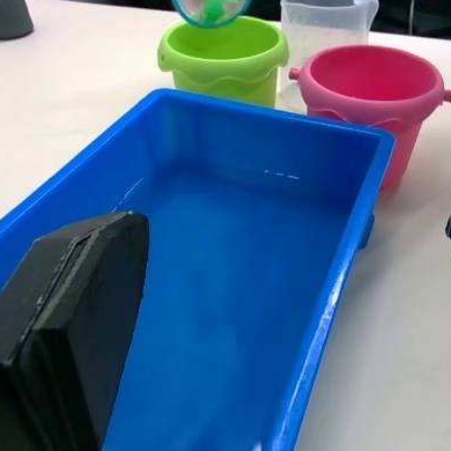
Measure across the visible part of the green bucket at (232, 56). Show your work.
True span ≈ 9.8 cm
Edge pixels: (159, 43), (280, 65)
Apparent span = √((280 − 159)² + (65 − 43)²) = 123 px
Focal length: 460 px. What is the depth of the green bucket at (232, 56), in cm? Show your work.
Distance = focal length × true span ÷ apparent span = 460 × 9.8 ÷ 123 = 36.7 cm
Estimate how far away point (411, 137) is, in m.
0.335
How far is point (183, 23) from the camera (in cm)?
39.7
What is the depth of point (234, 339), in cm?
25.6
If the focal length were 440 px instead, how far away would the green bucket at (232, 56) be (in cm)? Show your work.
Distance = focal length × true span ÷ apparent span = 440 × 9.8 ÷ 123 = 35.1 cm
